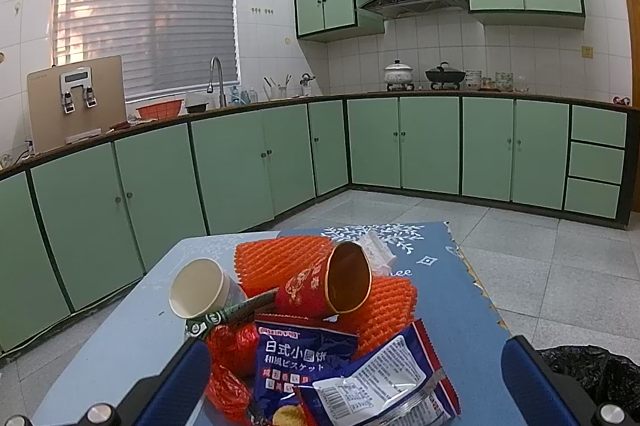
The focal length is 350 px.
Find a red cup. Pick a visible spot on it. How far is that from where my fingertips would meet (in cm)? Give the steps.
Where the fingertips would meet: pixel (357, 335), depth ≈ 13.1 cm
Red cup: pixel (324, 296), depth ≈ 28.7 cm
Forward = object depth − fingertip depth = 28.7 − 13.1 = 15.6 cm
Right of the fingertips ≈ -2.7 cm
Down from the fingertips ≈ 0.9 cm
Distance = √(forward² + right² + down²) = √(15.6² + (-2.7)² + 0.9²) = 15.9 cm
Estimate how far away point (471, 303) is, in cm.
43.5
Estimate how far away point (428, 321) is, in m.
0.410
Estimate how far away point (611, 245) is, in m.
1.639
